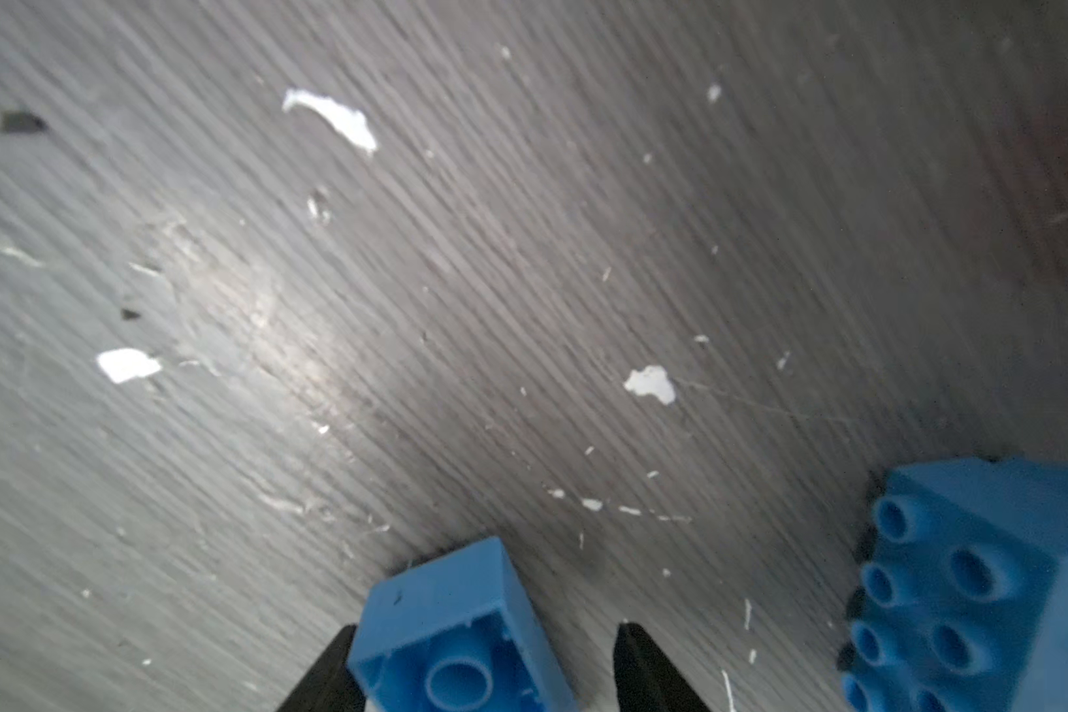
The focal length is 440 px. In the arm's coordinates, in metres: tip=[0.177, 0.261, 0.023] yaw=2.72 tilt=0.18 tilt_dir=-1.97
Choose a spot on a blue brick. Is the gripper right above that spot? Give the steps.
Blue brick: pixel (471, 596)
Where the gripper would land: (491, 645)
Offset right in the image ≈ -0.003 m
Offset up in the image ≈ 0.019 m
Image right, in the arm's axes = (cos(yaw), sin(yaw)) = (cos(2.72), sin(2.72)) = (-0.912, 0.409)
Image up, in the arm's axes = (-sin(yaw), cos(yaw)) = (-0.409, -0.912)
Move = offset right * image right + offset up * image up = -0.003 * (-0.912, 0.409) + 0.019 * (-0.409, -0.912) = (-0.005, -0.019) m
Goal = tip + move = (0.177, 0.261) + (-0.005, -0.019) = (0.172, 0.242) m
Length of the move = sqrt((-0.005)^2 + (-0.019)^2) = 0.01965 m
Lined up (within 0.02 m)? 0.01965 < 0.02, so yes
